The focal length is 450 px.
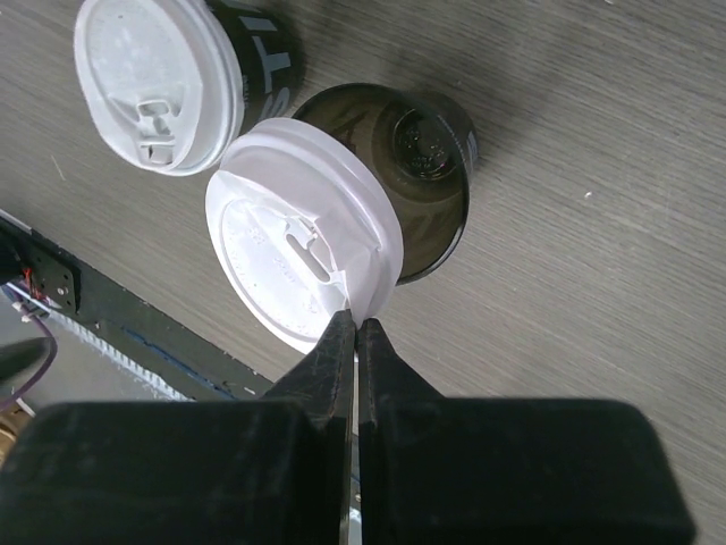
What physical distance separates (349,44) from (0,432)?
2.531 feet

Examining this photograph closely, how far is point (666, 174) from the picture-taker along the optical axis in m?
0.221

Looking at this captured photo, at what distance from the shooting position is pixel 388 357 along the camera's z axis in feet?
0.336

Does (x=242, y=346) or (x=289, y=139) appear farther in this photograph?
(x=242, y=346)

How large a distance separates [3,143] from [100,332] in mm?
218

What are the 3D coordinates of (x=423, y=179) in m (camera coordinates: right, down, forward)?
(0.036, -0.056, 0.272)

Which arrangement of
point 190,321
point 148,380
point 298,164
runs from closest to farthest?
point 298,164 → point 190,321 → point 148,380

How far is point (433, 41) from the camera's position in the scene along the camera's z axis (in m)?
0.236

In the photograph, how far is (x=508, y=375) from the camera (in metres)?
0.315

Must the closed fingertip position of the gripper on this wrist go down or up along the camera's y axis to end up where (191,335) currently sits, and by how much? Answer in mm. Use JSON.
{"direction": "down", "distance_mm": 46}

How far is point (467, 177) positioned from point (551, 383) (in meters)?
0.195

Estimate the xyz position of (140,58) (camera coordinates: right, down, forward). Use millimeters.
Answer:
(-101, -96, 198)

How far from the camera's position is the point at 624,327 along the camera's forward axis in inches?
10.46

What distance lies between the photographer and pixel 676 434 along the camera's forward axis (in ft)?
0.932

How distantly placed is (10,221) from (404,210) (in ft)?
1.563

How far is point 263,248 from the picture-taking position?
153 millimetres

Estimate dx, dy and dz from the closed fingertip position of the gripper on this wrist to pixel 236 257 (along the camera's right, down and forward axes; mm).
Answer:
(-45, -24, 17)

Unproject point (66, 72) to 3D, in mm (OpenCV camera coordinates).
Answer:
(-240, -161, 353)

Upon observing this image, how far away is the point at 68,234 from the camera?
457mm

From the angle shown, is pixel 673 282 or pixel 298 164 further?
pixel 673 282

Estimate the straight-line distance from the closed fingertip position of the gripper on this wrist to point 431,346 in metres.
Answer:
0.193

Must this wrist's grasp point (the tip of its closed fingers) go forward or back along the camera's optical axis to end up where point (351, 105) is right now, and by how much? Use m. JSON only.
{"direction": "forward", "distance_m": 0.053}

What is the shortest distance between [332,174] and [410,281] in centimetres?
9.2

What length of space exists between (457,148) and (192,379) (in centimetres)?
41.8

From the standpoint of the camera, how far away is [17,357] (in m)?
0.118

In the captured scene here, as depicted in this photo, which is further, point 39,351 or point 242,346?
point 242,346

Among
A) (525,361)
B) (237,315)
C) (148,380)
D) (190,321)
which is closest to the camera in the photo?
(525,361)
